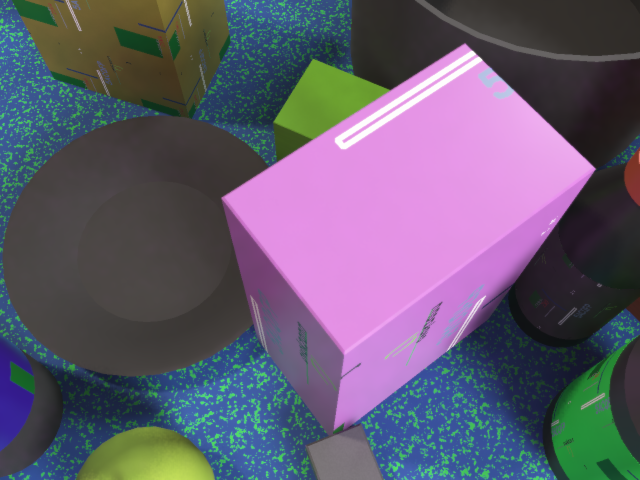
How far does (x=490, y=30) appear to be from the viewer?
0.45m

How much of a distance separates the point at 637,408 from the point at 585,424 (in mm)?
46

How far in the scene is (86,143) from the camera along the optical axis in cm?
39.5

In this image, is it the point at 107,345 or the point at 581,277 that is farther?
the point at 107,345

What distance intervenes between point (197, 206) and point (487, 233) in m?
0.21

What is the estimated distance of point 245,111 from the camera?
429mm

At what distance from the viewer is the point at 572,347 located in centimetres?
37.0

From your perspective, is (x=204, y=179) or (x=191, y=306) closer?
(x=191, y=306)

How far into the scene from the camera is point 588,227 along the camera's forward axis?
279mm

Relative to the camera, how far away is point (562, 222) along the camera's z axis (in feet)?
0.98

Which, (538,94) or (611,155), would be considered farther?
(611,155)

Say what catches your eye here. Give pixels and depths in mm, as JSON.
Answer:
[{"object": "box", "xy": [397, 232], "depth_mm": 221}]

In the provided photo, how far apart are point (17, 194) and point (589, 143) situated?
31.7cm

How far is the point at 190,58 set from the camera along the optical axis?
1.295 ft

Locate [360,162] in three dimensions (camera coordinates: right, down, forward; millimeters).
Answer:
(13, -25, 231)

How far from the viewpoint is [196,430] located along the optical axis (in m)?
0.35

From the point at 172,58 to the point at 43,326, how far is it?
0.15 m

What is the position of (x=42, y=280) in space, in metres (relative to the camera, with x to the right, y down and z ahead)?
(-0.144, 0.021, 0.369)
